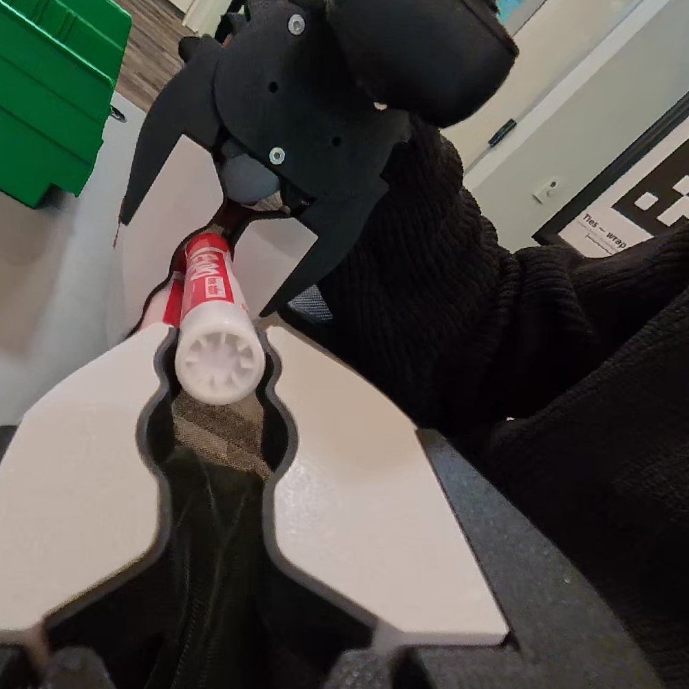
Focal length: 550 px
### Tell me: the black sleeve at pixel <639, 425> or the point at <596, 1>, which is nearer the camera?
black sleeve at pixel <639, 425>

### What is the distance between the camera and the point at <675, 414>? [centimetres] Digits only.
31.3

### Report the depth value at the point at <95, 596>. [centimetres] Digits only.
6.0

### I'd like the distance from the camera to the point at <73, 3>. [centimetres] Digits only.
43.0

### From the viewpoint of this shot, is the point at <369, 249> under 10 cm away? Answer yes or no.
No

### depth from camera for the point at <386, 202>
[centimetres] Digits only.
33.8

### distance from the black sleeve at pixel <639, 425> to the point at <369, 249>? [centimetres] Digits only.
17.1

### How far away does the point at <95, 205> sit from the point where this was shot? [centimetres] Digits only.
40.2

